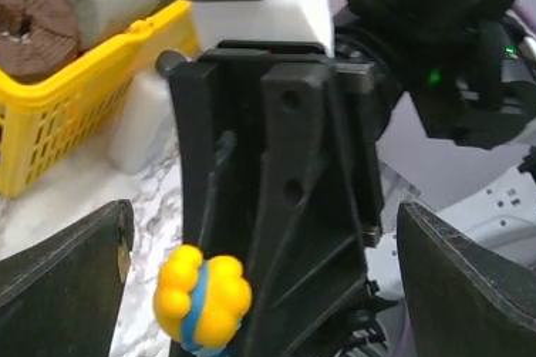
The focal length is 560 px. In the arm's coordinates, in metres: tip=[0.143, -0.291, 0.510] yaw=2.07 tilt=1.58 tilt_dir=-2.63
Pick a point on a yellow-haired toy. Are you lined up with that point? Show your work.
Yellow-haired toy: at (202, 299)
Going straight down, the gripper lands at: (186, 311)
Error right in the picture: about 0.005 m
Error up in the picture: about 0.004 m
Picture right, in the arm's axes = (cos(yaw), sin(yaw)) = (cos(2.07), sin(2.07)) = (-0.479, 0.878)
Picture up, in the arm's axes = (-sin(yaw), cos(yaw)) = (-0.878, -0.479)
Move = error right * picture right + error up * picture up = 0.005 * (-0.479, 0.878) + 0.004 * (-0.878, -0.479) = (-0.006, 0.002) m
New position = tip + move = (0.143, -0.291) + (-0.006, 0.002) = (0.137, -0.289) m
Length of the move = sqrt((-0.006)^2 + 0.002^2) = 0.006 m
Lined up (within 0.02 m)? 0.006 < 0.02, so yes
